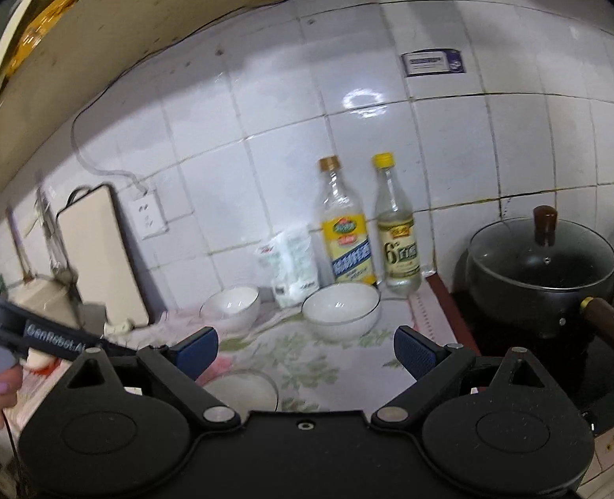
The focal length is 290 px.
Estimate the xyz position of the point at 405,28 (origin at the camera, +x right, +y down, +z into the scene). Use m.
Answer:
(0.174, -0.396, 0.391)

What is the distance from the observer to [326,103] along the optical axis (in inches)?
18.38

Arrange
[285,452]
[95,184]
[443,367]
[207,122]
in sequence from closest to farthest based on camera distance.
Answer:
1. [285,452]
2. [443,367]
3. [207,122]
4. [95,184]

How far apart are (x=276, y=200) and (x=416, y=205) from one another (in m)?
0.26

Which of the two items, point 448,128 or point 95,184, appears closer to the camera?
point 448,128

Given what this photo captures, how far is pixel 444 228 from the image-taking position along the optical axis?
51.7 centimetres

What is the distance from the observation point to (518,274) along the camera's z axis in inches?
15.25

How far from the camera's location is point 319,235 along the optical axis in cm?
55.6

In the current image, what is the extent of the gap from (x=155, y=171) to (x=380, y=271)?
0.51 meters

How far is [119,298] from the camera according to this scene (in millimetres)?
629

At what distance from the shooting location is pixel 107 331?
63.3 cm

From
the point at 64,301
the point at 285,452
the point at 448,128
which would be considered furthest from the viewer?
the point at 64,301

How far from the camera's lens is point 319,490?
36 mm

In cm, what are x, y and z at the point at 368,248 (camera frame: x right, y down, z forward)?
(10.4, -0.2, 49.4)

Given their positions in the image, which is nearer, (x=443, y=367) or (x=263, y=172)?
(x=443, y=367)

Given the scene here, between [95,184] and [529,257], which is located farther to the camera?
[95,184]

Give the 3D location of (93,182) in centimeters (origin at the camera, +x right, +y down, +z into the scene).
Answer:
(-53.1, -17.4, 57.7)

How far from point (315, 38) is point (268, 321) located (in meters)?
0.53

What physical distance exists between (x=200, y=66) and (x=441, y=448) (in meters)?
0.62

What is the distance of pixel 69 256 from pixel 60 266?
0.04m

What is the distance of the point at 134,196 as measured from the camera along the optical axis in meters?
0.58

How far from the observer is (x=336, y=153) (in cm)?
49.9

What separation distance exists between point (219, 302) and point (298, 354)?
0.22 metres
